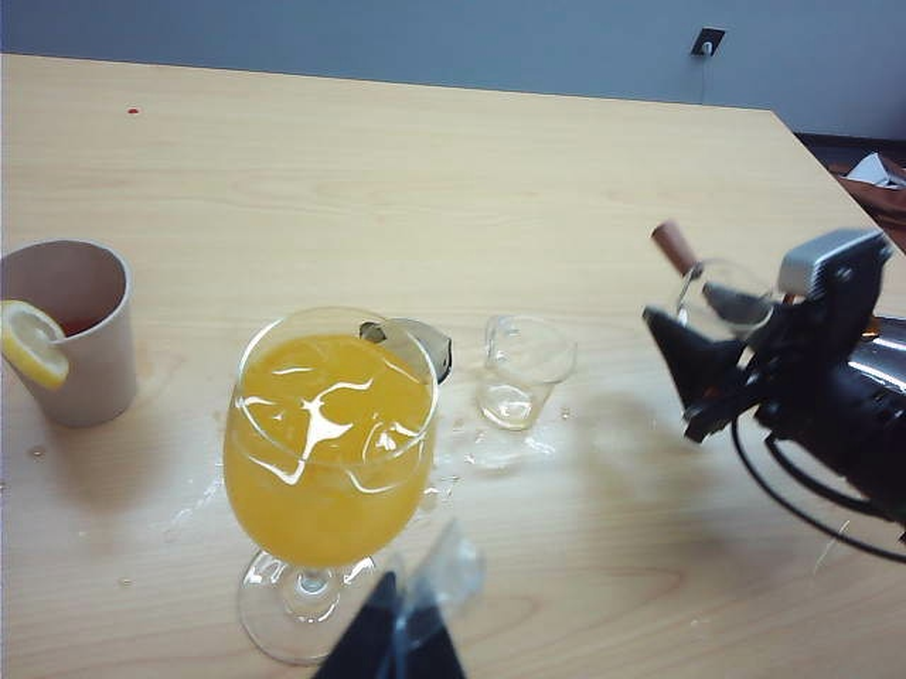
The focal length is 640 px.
From the lens, the lemon slice at pixel (30, 331) is about 304 mm away.
The left/right gap between the gripper fingers and the lemon slice at pixel (30, 331) measures 197 mm to the left.
